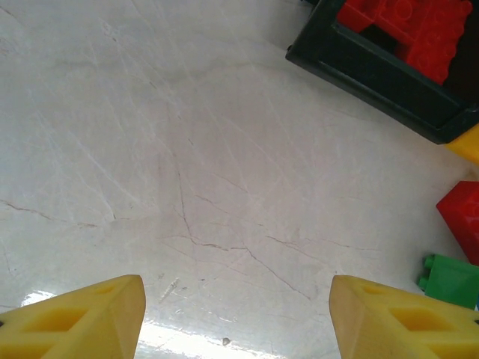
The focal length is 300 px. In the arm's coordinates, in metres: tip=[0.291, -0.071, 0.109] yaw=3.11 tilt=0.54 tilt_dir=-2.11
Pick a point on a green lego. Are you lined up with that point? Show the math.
Green lego: at (450, 280)
Where the gripper would land: (194, 239)
Error right in the image ≈ 0.171 m
Error up in the image ≈ -0.034 m
Image right, in the arm's axes = (cos(yaw), sin(yaw)) = (cos(3.11), sin(3.11)) = (-1.000, 0.032)
Image up, in the arm's axes = (-sin(yaw), cos(yaw)) = (-0.032, -1.000)
Move = error right · image right + error up · image up = 0.171 · (-1.000, 0.032) + (-0.034) · (-0.032, -1.000) = (-0.170, 0.039) m
Goal = tip + move = (0.291, -0.071) + (-0.170, 0.039) = (0.121, -0.032) m
Distance to move = √((-0.170)² + 0.039²) = 0.174 m
Lined up (within 0.02 m)? 0.174 ≥ 0.02, so no
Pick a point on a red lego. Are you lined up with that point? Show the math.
Red lego: at (458, 207)
Where the gripper would land: (194, 239)
Error right in the image ≈ 0.191 m
Error up in the image ≈ 0.015 m
Image right, in the arm's axes = (cos(yaw), sin(yaw)) = (cos(3.11), sin(3.11)) = (-1.000, 0.032)
Image up, in the arm's axes = (-sin(yaw), cos(yaw)) = (-0.032, -1.000)
Move = error right · image right + error up · image up = 0.191 · (-1.000, 0.032) + 0.015 · (-0.032, -1.000) = (-0.191, -0.009) m
Goal = tip + move = (0.291, -0.071) + (-0.191, -0.009) = (0.100, -0.080) m
Distance to move = √((-0.191)² + (-0.009)²) = 0.191 m
Lined up (within 0.02 m)? 0.191 ≥ 0.02, so no
